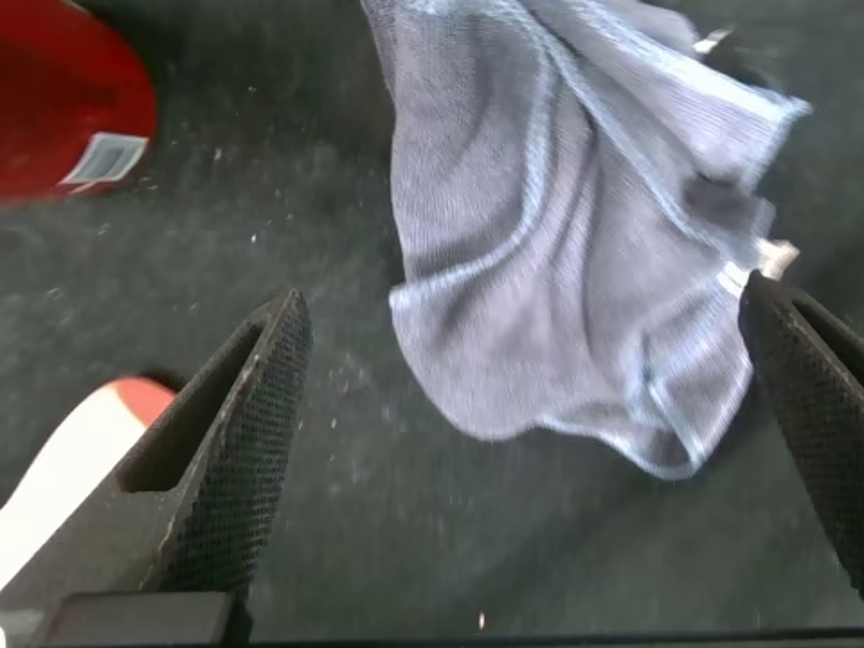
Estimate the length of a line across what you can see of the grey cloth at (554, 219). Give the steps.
Physical span: about 11.6 cm
Endpoints: (391, 185), (760, 263)
Apparent span = sqrt((760 - 391)^2 + (263 - 185)^2) = 377 px
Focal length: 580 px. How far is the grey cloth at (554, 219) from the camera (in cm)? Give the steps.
Depth = focal length * physical span / apparent span = 580 * 11.6 / 377 = 17.8 cm
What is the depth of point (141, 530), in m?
0.068
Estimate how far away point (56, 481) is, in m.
0.180
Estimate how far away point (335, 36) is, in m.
0.184
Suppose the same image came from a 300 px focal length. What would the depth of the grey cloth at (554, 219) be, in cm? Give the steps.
Depth = focal length * physical span / apparent span = 300 * 11.6 / 377 = 9.2 cm
